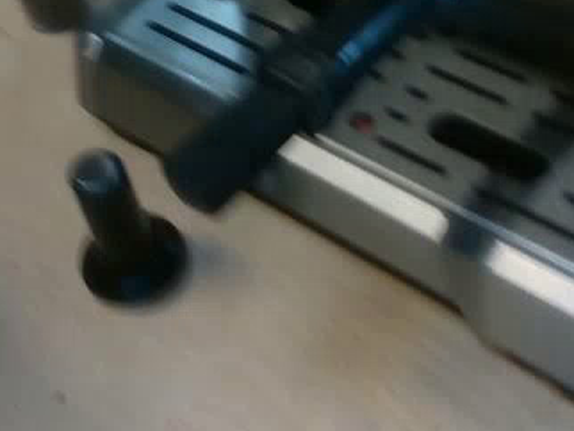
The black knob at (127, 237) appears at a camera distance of 482 millimeters.
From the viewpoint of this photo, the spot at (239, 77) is 503 millimeters away.
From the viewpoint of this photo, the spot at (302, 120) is 344 millimeters away.
